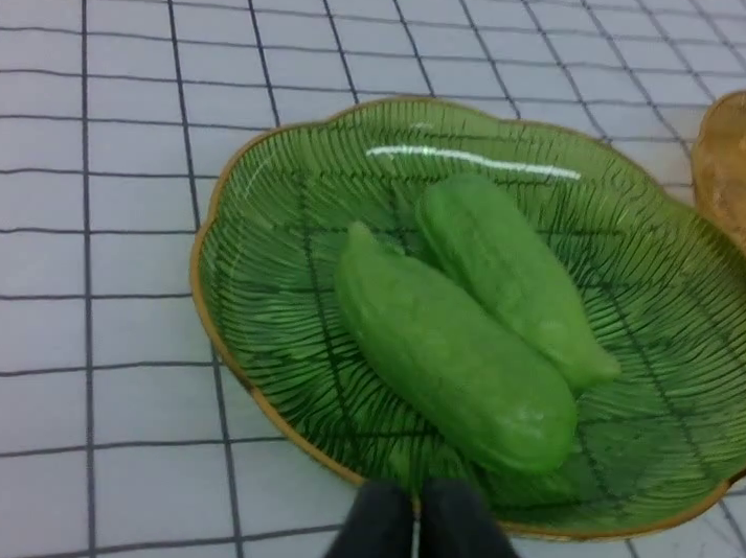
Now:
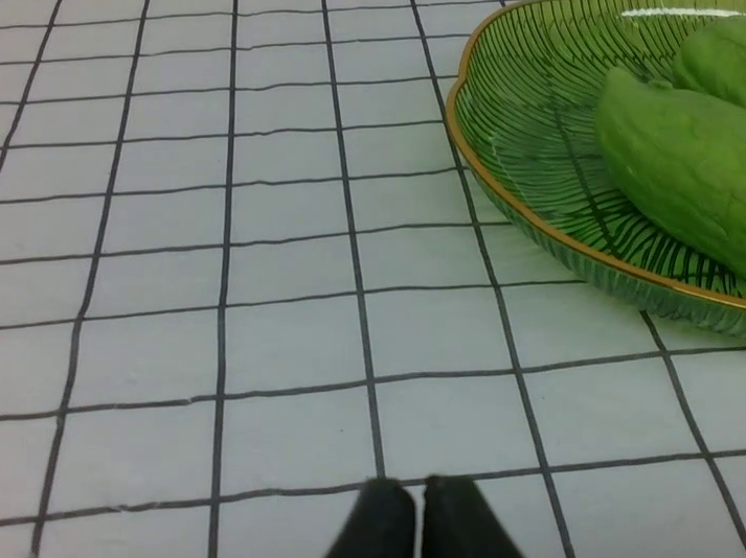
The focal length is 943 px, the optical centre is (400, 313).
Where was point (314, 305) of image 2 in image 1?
[41, 462]
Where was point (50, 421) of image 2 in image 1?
out of view
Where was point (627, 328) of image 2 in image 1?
[344, 493]
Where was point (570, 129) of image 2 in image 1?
[317, 256]
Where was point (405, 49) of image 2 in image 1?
[165, 138]
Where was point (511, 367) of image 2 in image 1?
[232, 535]
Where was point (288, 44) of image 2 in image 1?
[41, 116]
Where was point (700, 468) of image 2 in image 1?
out of view
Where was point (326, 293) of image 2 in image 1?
[55, 447]
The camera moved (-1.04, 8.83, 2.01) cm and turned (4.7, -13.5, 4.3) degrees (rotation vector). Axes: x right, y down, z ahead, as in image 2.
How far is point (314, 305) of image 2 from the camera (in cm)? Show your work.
In image 1: (41, 462)
Lens distortion: small
With the camera's turn undone = (41, 462) rotated by (-4.7, 13.5, -4.3) degrees = (289, 549)
Disparity in y = 549 - 305 = 244 px
Pixels from centre = 549 - 313 = 236 px
Depth = (focal length * move down - pixels from centre * move ahead) / disparity = (943 * 8.83 - 236 * 2.01) / 244 = (8326.69 - 474.36) / 244 = 7852.33 / 244 = 32.2 cm
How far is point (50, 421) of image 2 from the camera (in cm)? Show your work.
In image 1: out of view, so can't triangulate
Depth by eye ≈ 29.1 cm
